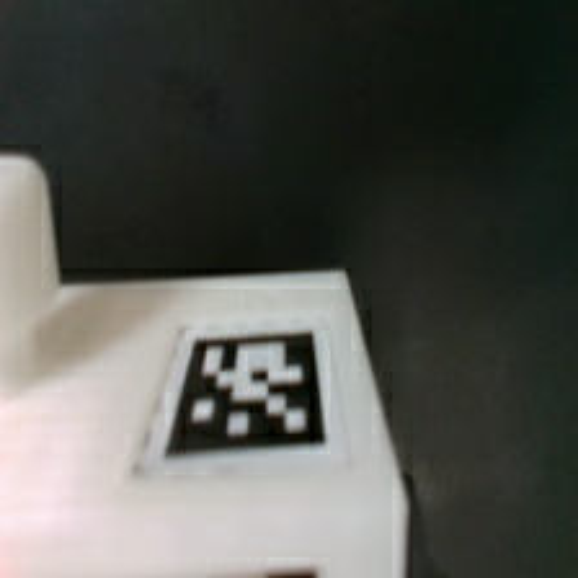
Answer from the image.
How far off is the surface at (460, 344) from whoever took this picture?
Answer: 0.112 meters.
Is the surface at (148, 233) less than 0.068 meters away from where the picture was taken? True or false?
Answer: false
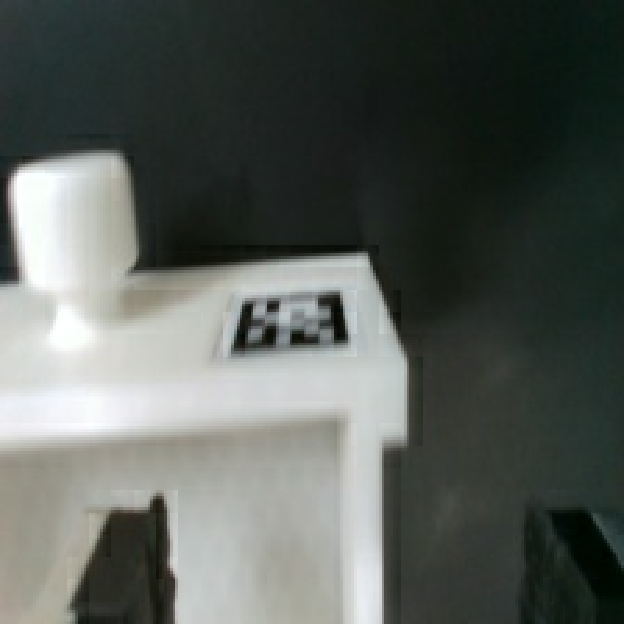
How far off is the surface at (555, 221) from whoever took this picture?
Answer: 0.110 meters.
Is the surface at (279, 575) less than 0.06 meters away from where the picture was taken? True or false?
Answer: false
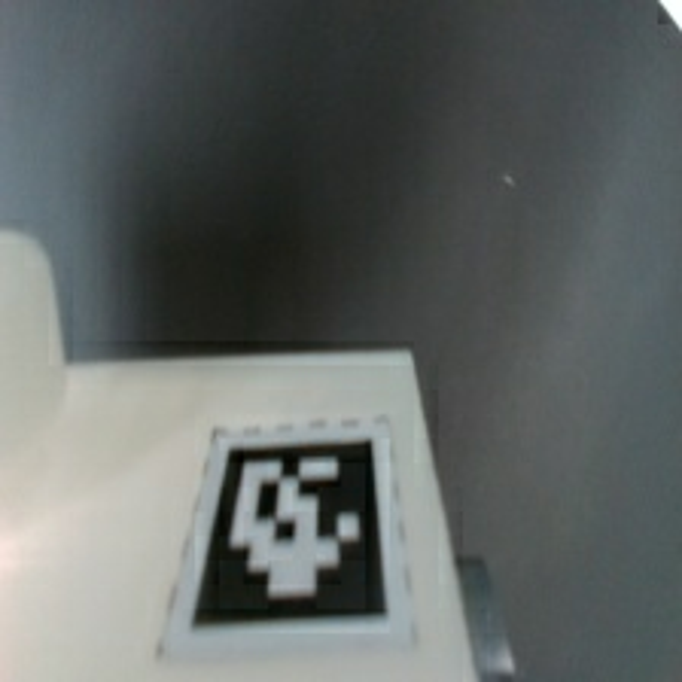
How far off is the surface at (229, 71) from whoever took this picture?
Answer: 0.118 meters.
Is the surface at (491, 497) less than 0.07 meters away from where the picture was taken? True or false?
Answer: false
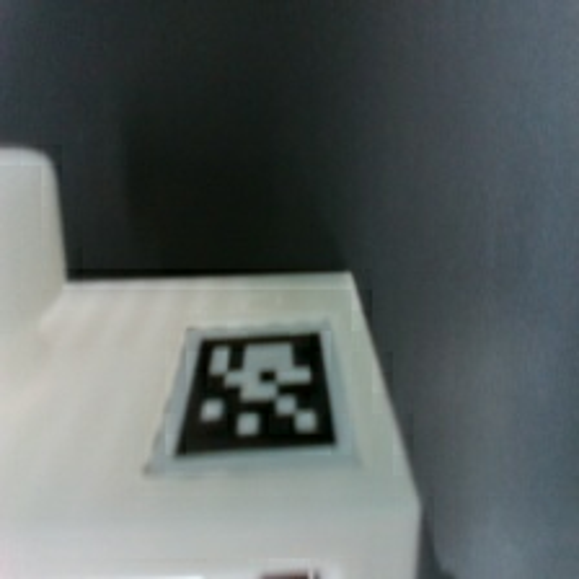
How far off is the surface at (264, 65) from whoever took this picture?
Answer: 0.075 meters.
Is the surface at (360, 174) less than 0.1 meters away from where the picture was taken? True or false?
Answer: true
